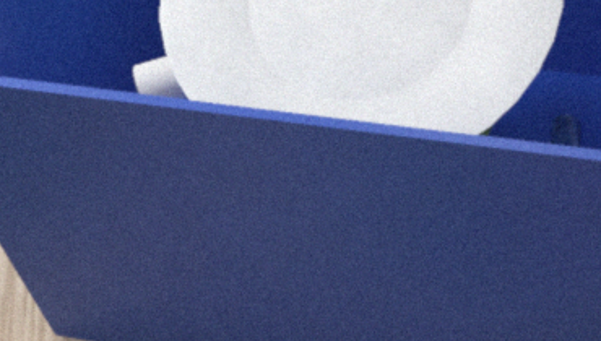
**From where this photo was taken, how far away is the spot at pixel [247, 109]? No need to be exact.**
14 inches

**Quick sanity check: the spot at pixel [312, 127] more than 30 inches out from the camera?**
no

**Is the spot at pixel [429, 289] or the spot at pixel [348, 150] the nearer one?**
the spot at pixel [348, 150]

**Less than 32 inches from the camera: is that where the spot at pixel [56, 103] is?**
yes

